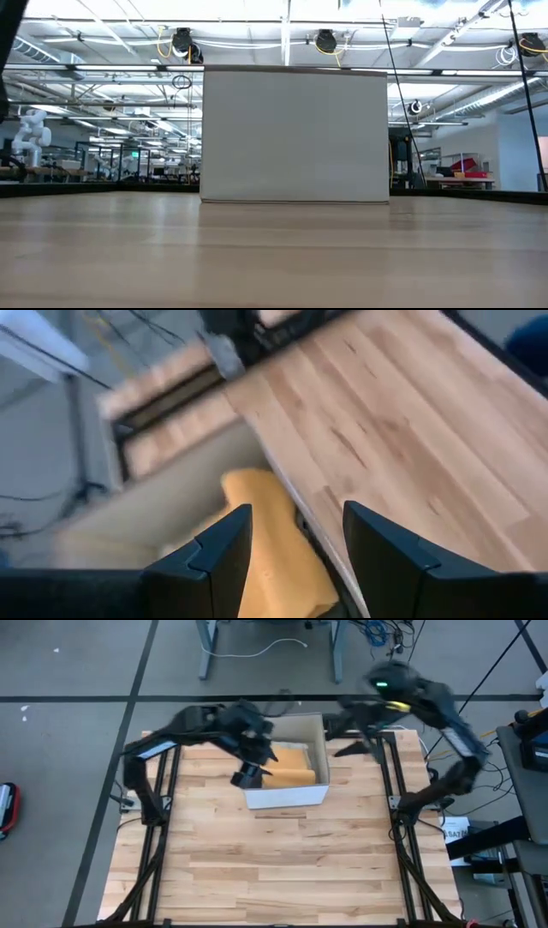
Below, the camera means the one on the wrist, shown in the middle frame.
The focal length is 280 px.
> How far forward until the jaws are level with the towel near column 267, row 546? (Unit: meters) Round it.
0.13
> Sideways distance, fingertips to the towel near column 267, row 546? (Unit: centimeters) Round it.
2 to the left
